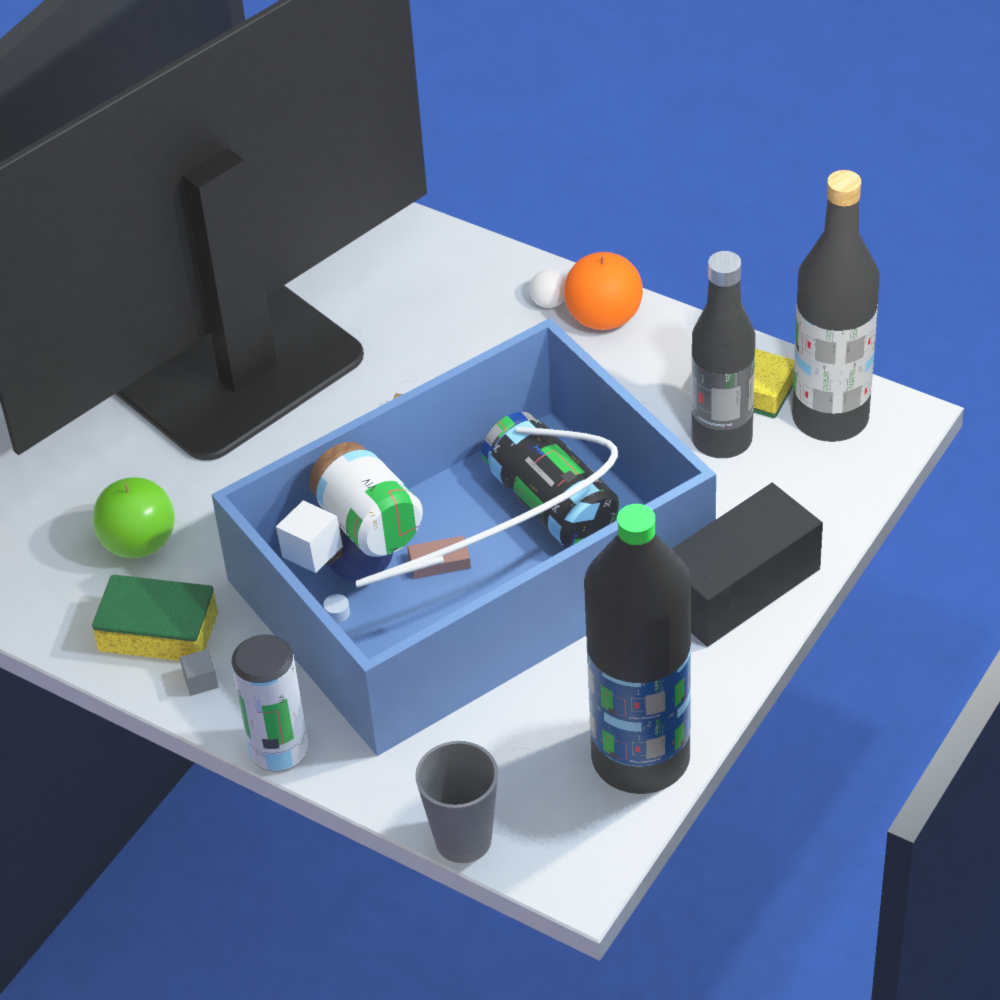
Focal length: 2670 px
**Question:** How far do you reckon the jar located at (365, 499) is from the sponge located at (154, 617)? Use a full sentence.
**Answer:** The Euclidean distance from the jar located at (365, 499) to the sponge located at (154, 617) measures 0.8 feet.

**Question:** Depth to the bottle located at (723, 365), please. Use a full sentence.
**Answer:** The camera sees the bottle located at (723, 365) at a depth of 8.2 feet.

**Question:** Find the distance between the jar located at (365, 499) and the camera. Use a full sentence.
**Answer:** The picture puts the jar located at (365, 499) at a depth of 7.9 feet.

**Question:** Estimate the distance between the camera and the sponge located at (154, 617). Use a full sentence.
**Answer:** Along the camera's viewing axis, the sponge located at (154, 617) is 8.0 feet out.

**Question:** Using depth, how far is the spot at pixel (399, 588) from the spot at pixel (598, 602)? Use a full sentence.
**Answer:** The distance separating the spot at pixel (399, 588) and the spot at pixel (598, 602) is roughly 1.2 feet.

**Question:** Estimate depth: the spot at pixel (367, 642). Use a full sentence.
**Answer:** From the lens, the spot at pixel (367, 642) is about 8.1 feet away.

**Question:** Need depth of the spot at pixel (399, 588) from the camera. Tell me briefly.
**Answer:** The spot at pixel (399, 588) sits 8.2 feet from the camera.

